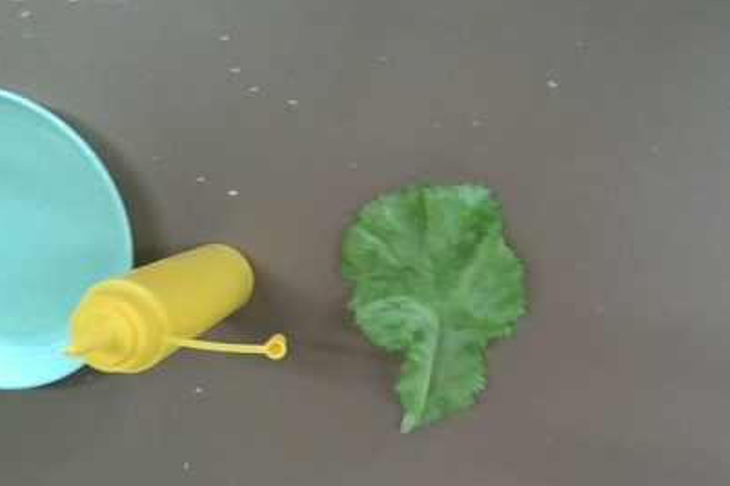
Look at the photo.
> Would the leaf turn out too wide for fingers spreading to 6 cm? (Y/N)
Y
> In terms of the image's left and right, which way does the yellow squeeze bottle go to reach the leaf?
right
